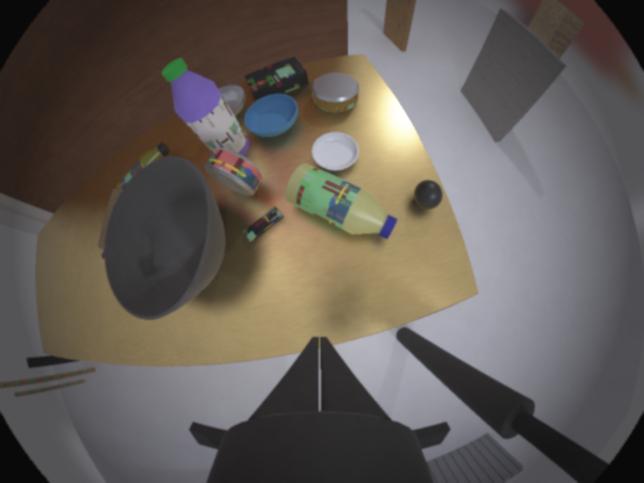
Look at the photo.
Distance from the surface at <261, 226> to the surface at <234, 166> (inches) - 4 inches
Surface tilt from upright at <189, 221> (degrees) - 90°
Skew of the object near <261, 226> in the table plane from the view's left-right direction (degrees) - 38°
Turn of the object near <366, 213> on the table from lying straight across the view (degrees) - 29°
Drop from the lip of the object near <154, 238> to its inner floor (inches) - 4 inches
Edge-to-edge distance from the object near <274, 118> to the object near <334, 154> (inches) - 2 inches
